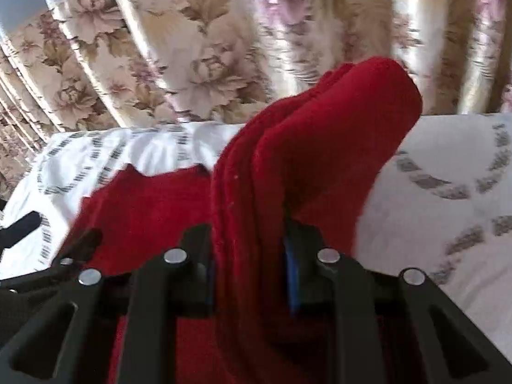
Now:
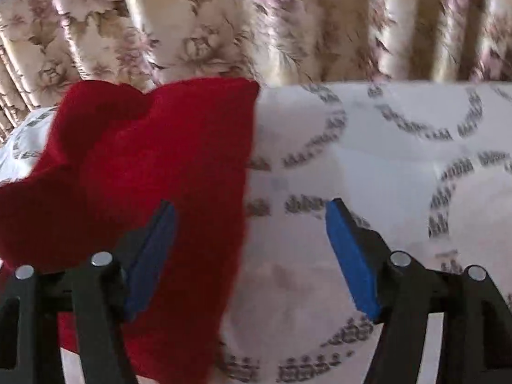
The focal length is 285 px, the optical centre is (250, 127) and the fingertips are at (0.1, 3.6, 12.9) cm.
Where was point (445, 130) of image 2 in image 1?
[462, 187]
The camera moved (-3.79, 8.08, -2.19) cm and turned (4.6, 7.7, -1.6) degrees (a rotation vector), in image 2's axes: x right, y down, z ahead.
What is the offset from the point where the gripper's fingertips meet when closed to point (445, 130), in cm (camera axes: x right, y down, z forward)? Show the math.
Same point in image 1: (462, 187)
Lens distortion: too large to triangulate
Depth by eye: about 26.5 cm
Right of the camera: about 22.0 cm
Down from the camera: about 0.3 cm
From the fingertips = (right, down, depth) - fingertips = (22.0, 0.3, 26.5) - (0.1, 3.6, 12.9) = (21.9, -3.3, 13.6) cm
Between the fingers? no
